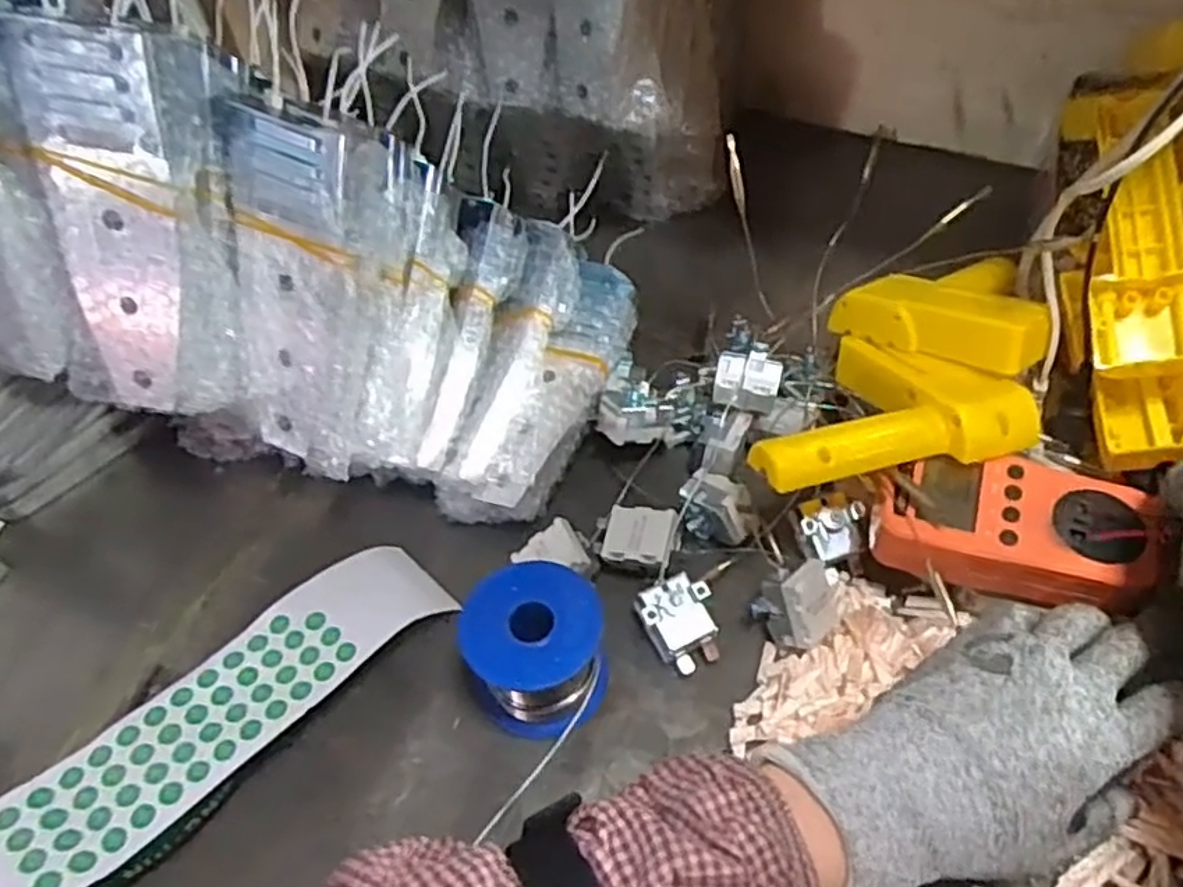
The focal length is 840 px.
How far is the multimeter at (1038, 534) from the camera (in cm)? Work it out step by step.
Edge pixels: (870, 502), (1171, 552)
Physical span: about 15.0 cm
Span in the image = sqrt((1171 - 870)^2 + (552 - 502)^2) = 305 px
Distance from the camera = focal length * physical span / span in the image = 840 * 15.0 / 305 = 41.3 cm
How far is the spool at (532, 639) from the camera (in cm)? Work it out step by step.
Edge pixels: (535, 560), (535, 739)
Physical span: about 8.5 cm
Span in the image = 739 - 560 = 179 px
Distance from the camera = focal length * physical span / span in the image = 840 * 8.5 / 179 = 39.9 cm
